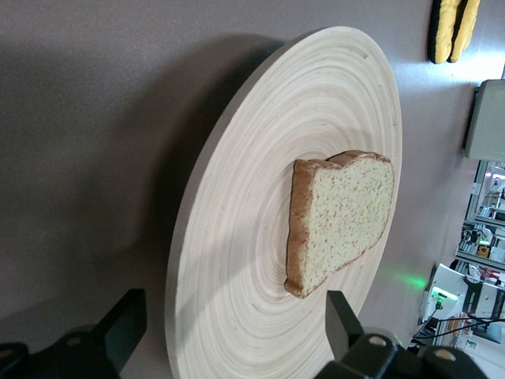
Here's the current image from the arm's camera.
### Suppose I mirror this picture across its vertical axis. Would the bread near (341, 193) then appear on the left or right?
left

### Would a gripper entering from the left border of the photo reach the bread near (341, 193) sooner than one entering from the right border?
no

